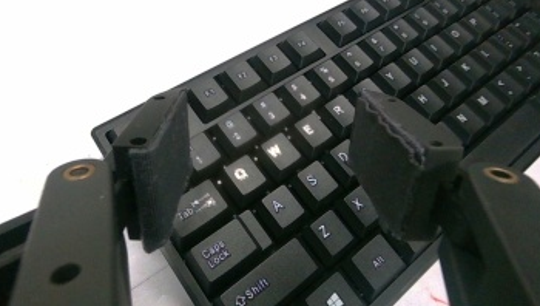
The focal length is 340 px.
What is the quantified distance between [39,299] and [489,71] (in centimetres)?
21.6

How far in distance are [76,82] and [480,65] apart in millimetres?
216

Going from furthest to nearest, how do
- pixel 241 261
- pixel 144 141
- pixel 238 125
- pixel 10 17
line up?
1. pixel 10 17
2. pixel 238 125
3. pixel 241 261
4. pixel 144 141

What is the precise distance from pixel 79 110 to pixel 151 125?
9.8 cm

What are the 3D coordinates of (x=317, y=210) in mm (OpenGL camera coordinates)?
(19, -24, -139)

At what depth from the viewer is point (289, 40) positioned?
0.558ft

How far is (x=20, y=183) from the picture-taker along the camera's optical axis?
138 mm

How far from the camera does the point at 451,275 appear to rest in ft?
0.240

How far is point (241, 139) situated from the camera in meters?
0.142

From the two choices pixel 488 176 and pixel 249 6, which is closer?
pixel 488 176

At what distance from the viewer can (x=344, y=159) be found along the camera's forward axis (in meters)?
0.147

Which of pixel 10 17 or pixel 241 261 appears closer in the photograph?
pixel 241 261

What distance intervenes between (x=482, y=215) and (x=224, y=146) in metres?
0.098

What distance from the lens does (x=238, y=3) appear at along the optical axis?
0.207 meters

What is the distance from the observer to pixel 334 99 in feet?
0.523

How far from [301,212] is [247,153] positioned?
0.111 feet

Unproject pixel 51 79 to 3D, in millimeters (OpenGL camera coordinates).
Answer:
(-110, 37, -161)

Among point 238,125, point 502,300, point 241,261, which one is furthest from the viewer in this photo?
point 238,125

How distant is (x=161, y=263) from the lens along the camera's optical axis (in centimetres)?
13.6

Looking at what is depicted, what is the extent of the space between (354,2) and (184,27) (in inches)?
3.91

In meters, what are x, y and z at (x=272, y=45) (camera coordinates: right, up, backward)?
(0.001, 0.055, -0.170)

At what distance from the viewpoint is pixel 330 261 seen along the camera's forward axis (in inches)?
5.12

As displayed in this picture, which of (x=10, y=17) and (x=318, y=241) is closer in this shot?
(x=318, y=241)
